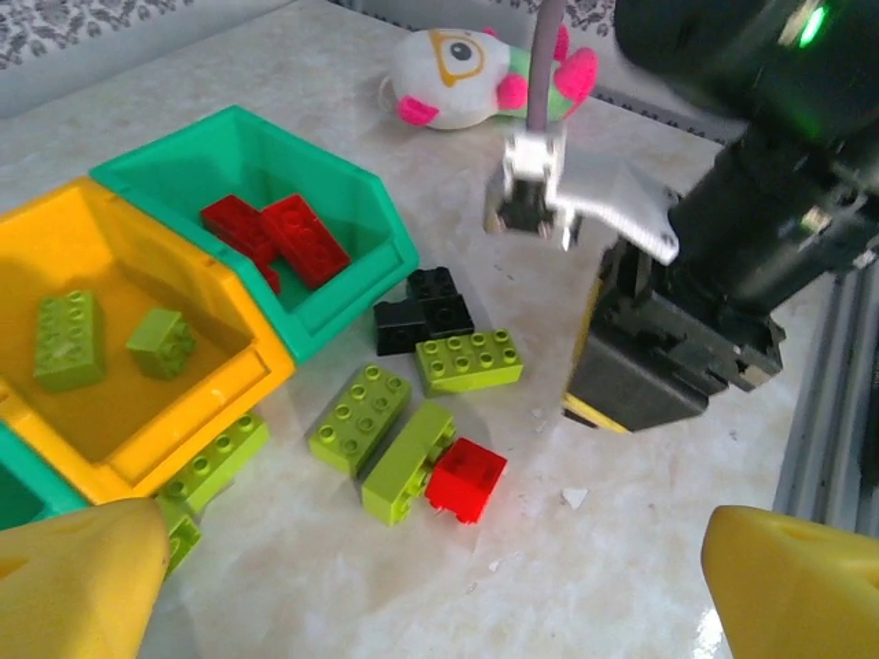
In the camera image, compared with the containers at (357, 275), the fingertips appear lower.
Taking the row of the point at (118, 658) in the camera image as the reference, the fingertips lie above it.
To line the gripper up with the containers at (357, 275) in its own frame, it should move 5 centimeters to the left and 5 centimeters down.
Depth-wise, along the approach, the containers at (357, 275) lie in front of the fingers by 26 centimeters.
